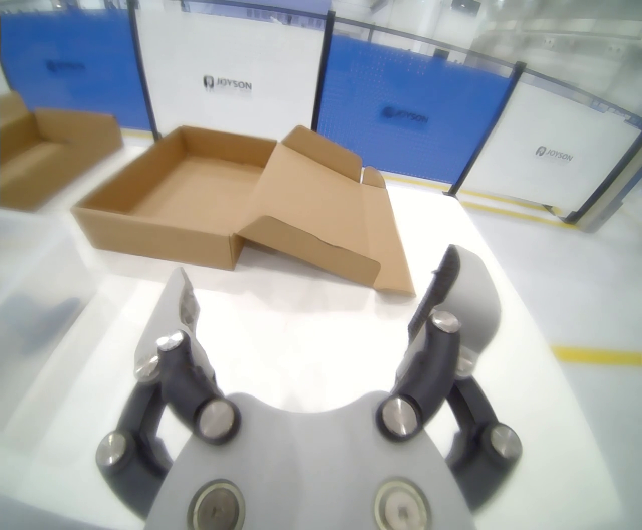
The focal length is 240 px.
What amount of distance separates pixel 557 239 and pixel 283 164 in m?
3.231

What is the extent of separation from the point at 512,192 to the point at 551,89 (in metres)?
1.032

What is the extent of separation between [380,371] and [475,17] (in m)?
2.557

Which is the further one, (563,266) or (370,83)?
(563,266)

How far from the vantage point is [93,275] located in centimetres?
29.8

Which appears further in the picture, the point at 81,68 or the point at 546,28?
the point at 81,68

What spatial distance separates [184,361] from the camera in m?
0.074

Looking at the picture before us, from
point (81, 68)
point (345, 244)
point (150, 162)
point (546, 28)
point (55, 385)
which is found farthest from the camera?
point (81, 68)

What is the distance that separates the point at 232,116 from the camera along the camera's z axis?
2.139 meters

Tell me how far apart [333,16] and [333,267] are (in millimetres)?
2180

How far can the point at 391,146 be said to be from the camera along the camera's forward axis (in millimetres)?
2251

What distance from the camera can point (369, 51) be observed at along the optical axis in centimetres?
175.3

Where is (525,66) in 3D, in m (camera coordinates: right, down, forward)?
(1.688, -1.527, 1.765)

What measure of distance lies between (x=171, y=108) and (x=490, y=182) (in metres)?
3.243

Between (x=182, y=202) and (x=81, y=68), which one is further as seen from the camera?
(x=81, y=68)

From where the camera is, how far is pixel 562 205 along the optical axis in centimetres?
264.6

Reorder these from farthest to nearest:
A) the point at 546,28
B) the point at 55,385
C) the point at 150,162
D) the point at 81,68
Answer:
the point at 81,68
the point at 546,28
the point at 150,162
the point at 55,385

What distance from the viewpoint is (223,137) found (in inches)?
20.35

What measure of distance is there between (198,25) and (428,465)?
260.9cm

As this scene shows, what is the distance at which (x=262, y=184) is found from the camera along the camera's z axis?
384mm

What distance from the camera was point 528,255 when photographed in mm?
2082

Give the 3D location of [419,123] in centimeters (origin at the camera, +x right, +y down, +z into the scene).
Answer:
(91.8, -117.4, 209.7)

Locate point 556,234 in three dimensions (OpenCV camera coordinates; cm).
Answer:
(259.0, -23.0, 244.7)
